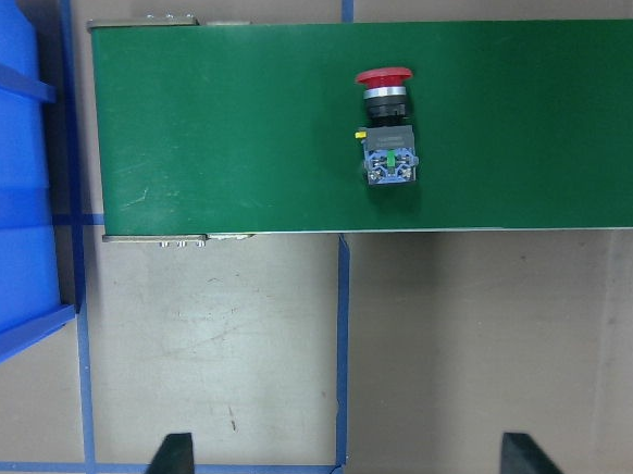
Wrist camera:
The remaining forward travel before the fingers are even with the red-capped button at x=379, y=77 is 22cm.
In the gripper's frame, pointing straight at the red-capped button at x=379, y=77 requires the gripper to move up.
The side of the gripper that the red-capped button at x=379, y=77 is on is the right.
